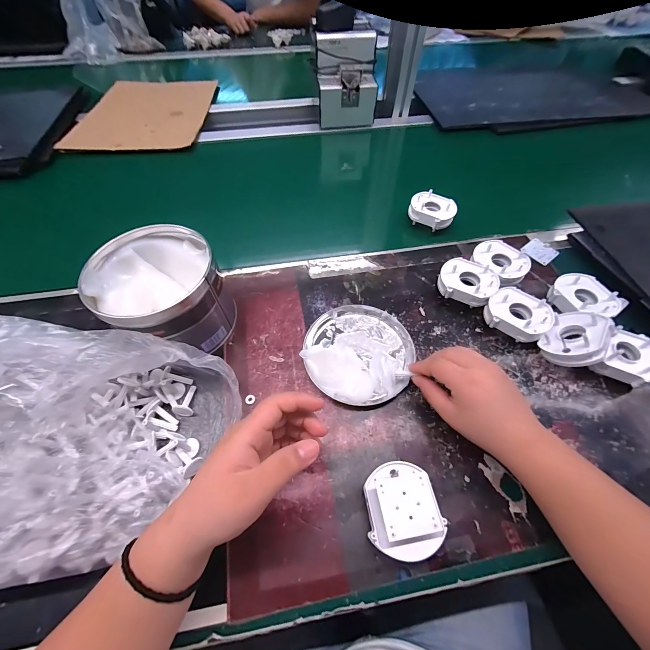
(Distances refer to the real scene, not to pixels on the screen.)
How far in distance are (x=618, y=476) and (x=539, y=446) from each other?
0.403 ft

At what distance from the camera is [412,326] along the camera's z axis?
1.255ft

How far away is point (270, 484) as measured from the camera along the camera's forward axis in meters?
0.189

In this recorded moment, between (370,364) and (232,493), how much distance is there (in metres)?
0.202

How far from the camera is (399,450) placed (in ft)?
0.994

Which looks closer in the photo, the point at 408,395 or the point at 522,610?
the point at 408,395

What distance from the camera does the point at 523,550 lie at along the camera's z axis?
25.7 cm

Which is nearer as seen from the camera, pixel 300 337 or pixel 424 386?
pixel 424 386

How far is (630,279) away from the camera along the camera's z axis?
393 millimetres

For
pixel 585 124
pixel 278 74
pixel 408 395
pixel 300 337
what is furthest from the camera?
pixel 278 74

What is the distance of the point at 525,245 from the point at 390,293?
0.240 m

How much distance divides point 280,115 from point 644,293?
0.841 metres

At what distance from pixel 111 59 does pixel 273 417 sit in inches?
51.11

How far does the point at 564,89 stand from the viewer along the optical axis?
0.824 meters

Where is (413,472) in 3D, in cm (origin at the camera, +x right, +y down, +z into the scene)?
(7.6, 12.7, 25.5)

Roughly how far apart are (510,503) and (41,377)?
43.4cm

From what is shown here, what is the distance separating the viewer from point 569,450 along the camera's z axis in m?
0.248

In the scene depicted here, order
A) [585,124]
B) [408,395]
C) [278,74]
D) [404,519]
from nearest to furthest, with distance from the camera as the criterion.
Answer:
[404,519] → [408,395] → [585,124] → [278,74]

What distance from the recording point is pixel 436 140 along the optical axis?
2.361 ft

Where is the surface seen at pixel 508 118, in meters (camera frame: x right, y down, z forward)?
(0.427, -0.481, 0.691)

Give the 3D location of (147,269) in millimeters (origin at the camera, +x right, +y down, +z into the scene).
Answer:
(-209, -65, 349)

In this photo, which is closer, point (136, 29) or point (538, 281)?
point (538, 281)

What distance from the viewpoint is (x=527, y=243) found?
467 millimetres
